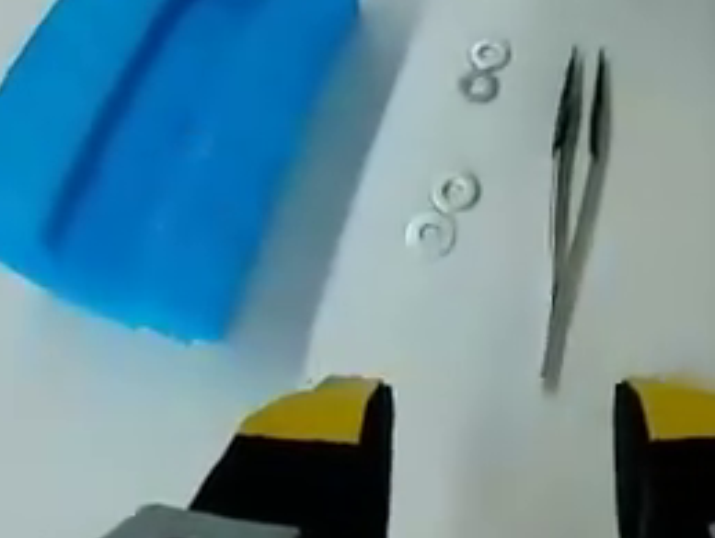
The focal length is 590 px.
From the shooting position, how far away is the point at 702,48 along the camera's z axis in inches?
7.05

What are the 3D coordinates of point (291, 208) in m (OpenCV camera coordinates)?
(-0.023, -0.020, 0.202)

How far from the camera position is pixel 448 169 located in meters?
0.191

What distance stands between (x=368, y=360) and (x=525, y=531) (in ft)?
0.222

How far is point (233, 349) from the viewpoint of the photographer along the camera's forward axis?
0.189 m

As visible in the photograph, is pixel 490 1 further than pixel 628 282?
Yes

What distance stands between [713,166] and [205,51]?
8.31 inches

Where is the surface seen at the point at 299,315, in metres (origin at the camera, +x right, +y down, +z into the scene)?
(-0.019, 0.015, 0.187)

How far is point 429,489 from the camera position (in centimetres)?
15.8

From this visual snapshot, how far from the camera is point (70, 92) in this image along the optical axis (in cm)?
22.5

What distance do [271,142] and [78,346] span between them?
0.360ft

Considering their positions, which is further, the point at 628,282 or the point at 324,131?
the point at 324,131

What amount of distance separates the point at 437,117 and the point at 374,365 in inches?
3.53

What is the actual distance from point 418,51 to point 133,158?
125 millimetres

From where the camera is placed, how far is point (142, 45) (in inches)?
9.87

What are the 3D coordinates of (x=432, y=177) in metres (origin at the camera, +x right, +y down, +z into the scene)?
(0.025, -0.030, 0.192)

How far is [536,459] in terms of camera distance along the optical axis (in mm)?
153

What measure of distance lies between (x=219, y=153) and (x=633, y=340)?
13.2cm

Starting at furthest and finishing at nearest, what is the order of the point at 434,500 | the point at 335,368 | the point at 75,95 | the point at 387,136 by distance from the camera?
the point at 75,95
the point at 387,136
the point at 335,368
the point at 434,500

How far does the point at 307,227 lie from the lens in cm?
19.8

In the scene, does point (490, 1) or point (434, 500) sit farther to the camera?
point (490, 1)

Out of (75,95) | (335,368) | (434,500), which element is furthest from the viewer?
(75,95)

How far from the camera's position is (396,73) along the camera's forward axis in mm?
212
